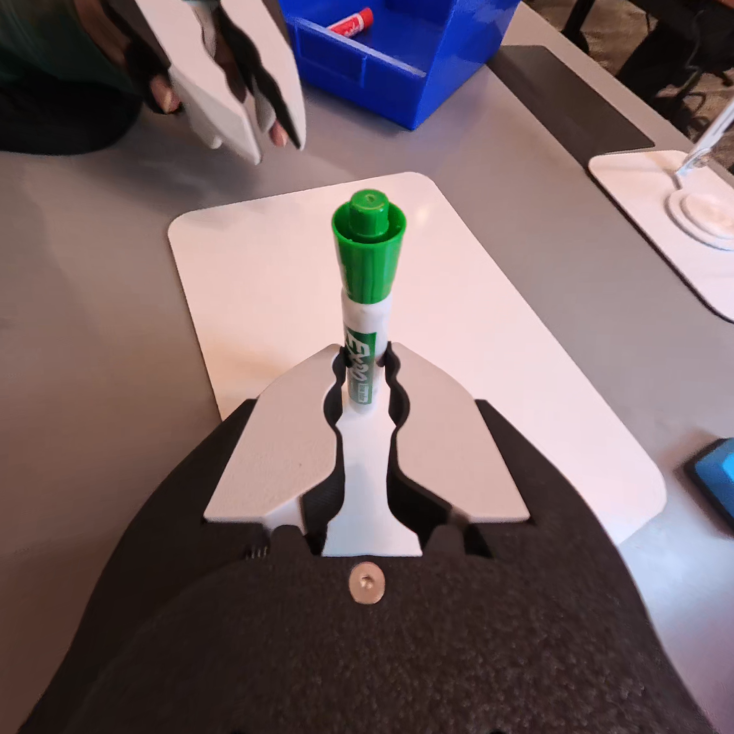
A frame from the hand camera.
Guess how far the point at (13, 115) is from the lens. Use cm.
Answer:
23.4
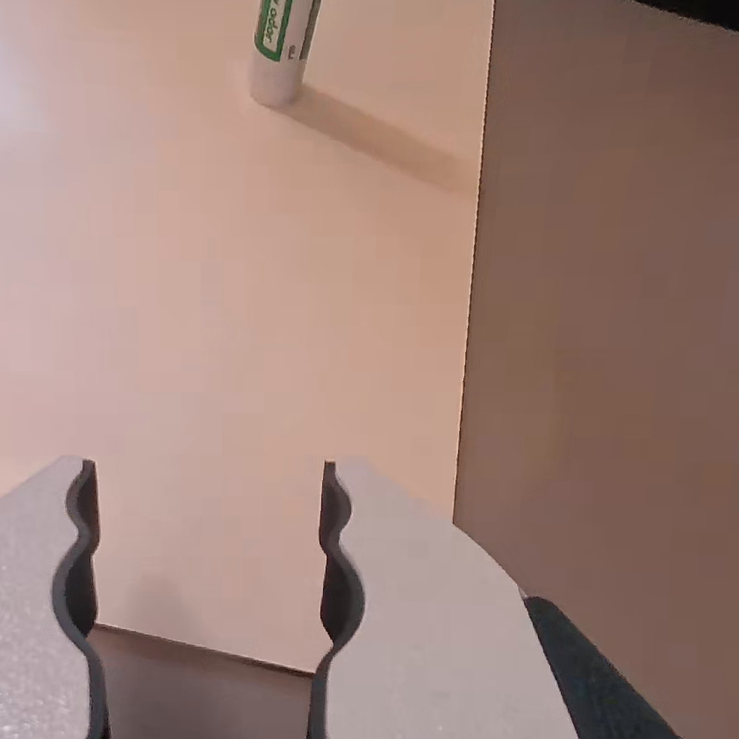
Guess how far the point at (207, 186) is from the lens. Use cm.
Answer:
23.2
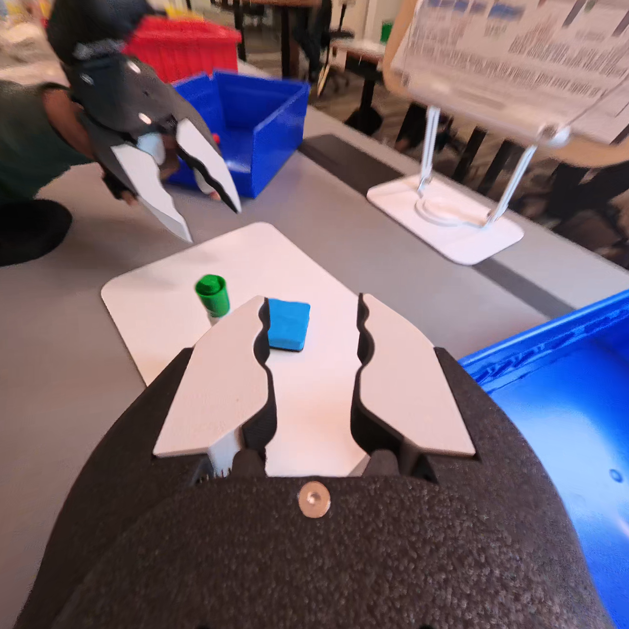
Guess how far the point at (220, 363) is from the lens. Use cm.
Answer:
8.6
